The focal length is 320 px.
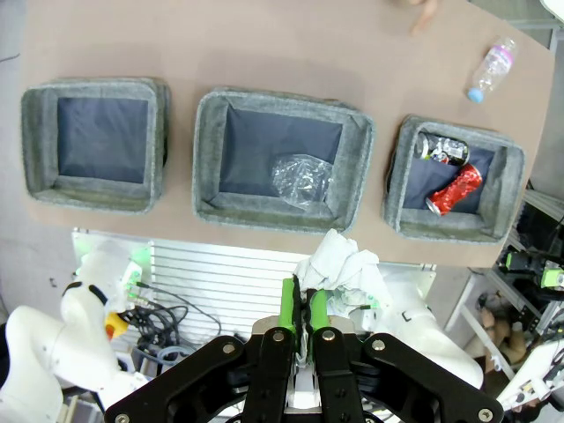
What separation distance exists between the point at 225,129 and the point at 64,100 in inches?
13.13

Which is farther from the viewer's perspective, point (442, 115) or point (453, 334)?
point (453, 334)

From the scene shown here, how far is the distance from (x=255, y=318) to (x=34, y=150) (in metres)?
0.738

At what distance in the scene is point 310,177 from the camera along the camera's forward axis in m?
0.578

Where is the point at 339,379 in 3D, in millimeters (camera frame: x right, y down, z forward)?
(17, 49, 87)

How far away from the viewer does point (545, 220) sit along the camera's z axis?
1.469 meters

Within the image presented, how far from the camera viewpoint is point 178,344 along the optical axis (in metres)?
0.943

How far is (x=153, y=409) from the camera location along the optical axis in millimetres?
72

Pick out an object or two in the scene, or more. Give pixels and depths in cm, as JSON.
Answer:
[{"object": "wad", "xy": [343, 267], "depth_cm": 14.8}]

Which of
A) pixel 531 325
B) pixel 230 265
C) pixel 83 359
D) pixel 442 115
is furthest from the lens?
pixel 531 325

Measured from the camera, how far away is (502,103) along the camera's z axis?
55.8 centimetres

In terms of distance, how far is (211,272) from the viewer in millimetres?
844

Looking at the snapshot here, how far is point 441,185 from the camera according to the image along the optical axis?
2.036ft

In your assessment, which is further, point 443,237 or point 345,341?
point 443,237

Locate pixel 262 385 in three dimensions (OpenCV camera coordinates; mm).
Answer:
(-7, 50, 85)

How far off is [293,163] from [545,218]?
5.914ft

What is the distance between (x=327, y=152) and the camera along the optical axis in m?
0.577

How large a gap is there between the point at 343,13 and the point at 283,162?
0.296 m
